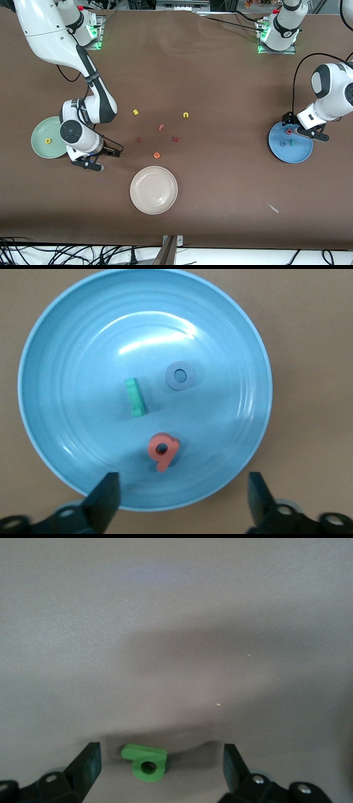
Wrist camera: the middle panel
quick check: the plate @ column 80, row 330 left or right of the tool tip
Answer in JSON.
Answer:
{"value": "left"}
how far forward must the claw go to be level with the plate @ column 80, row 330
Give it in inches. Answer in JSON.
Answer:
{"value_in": 1.3}
